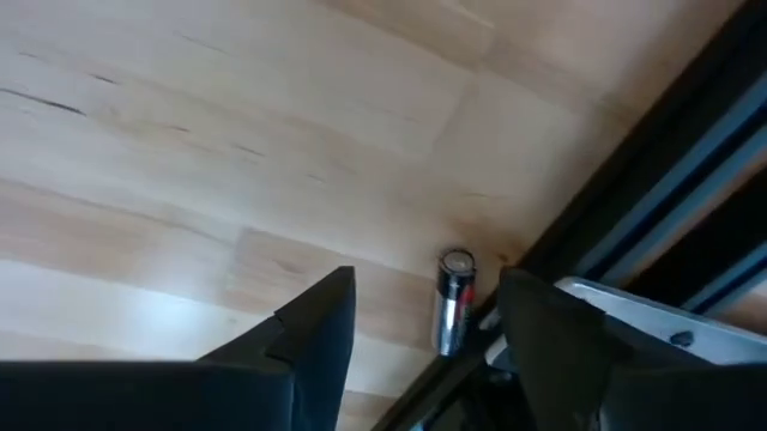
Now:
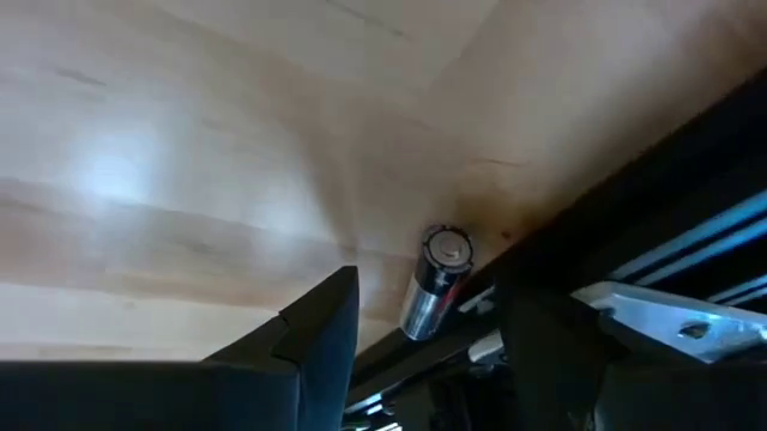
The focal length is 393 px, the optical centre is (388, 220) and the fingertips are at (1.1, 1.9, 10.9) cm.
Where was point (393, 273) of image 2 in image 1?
[423, 295]
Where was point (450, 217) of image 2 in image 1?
[456, 240]
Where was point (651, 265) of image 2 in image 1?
[605, 259]
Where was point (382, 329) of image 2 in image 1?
[424, 359]
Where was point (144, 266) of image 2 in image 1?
[251, 284]
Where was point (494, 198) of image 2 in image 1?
[485, 224]
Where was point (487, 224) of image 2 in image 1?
[485, 246]
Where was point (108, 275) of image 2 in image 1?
[224, 292]
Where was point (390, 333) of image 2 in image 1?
[431, 362]
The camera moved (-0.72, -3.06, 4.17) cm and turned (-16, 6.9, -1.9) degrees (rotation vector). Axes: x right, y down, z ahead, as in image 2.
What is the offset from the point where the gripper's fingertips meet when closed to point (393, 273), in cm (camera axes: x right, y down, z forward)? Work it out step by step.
In image 1: (423, 295)
Lens distortion: small
Without the rotation = (423, 295) rotated by (16, -6.9, 1.9) degrees = (374, 184)
Parallax in y = 184 − 273 = -89 px
Pixels from centre = 184 − 220 = -36 px
Depth = (focal length × move down − pixels from centre × move ahead) / parallax = (393 × (-3.06) − (-36) × 4.17) / (-89) = (-1202.58 − (-150.12)) / (-89) = -1052.46 / (-89) = 11.8 cm
Right of the camera = (x − centre x) × depth / focal length = (393 − 388) × 11.8 / 393 = 0.2 cm
Down from the camera = (y − centre y) × depth / focal length = (273 − 220) × 11.8 / 393 = 1.6 cm
Offset = (right, down, depth) − fingertips = (0.2, 1.6, 11.8) − (1.1, 1.9, 10.9) = (-0.9, -0.3, 0.9) cm
Is that point where the fingertips would close? maybe
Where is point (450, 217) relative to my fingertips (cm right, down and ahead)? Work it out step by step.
In image 1: (456, 240)
Lens distortion: small
Without the rotation = (456, 240) rotated by (16, -6.9, 1.9) degrees = (410, 131)
Parallax in y = 131 − 217 = -86 px
Pixels from centre = 131 − 220 = -89 px
Depth = (focal length × move down − pixels from centre × move ahead) / parallax = (393 × (-3.06) − (-89) × 4.17) / (-86) = (-1202.58 − (-371.13)) / (-86) = -831.45 / (-86) = 9.7 cm
Right of the camera = (x − centre x) × depth / focal length = (450 − 388) × 9.7 / 393 = 1.5 cm
Down from the camera = (y − centre y) × depth / focal length = (217 − 220) × 9.7 / 393 = -0.1 cm
Offset = (right, down, depth) − fingertips = (1.5, -0.1, 9.7) − (1.1, 1.9, 10.9) = (0.4, -2.0, -1.2) cm
Is that point where the fingertips would close? no
